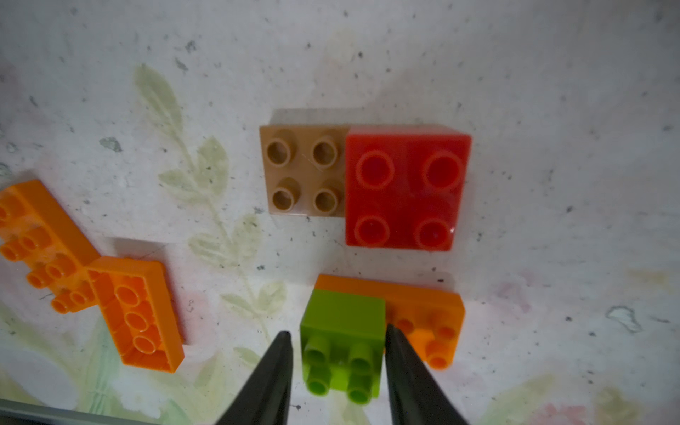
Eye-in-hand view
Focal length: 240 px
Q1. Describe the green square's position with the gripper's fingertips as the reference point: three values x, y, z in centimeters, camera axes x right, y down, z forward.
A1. (0.1, -0.9, -0.4)

